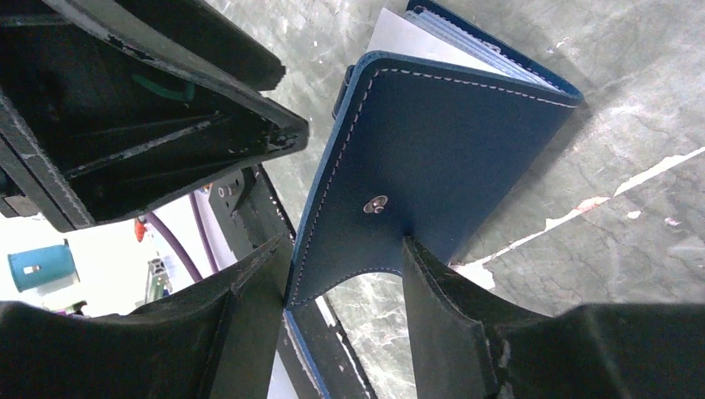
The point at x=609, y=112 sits 4.3 inches from the camera.
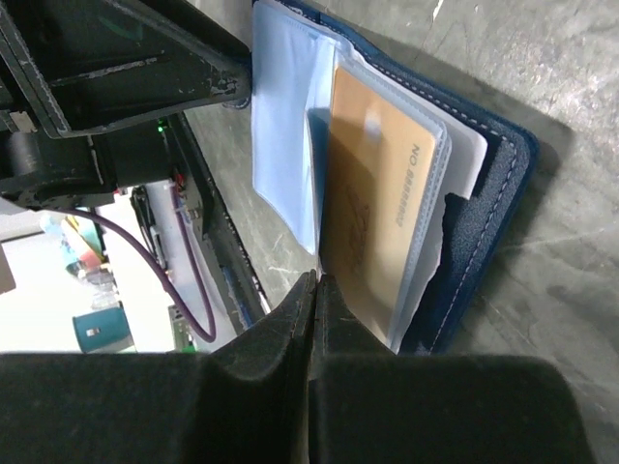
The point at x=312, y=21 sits 5.9 inches from the camera.
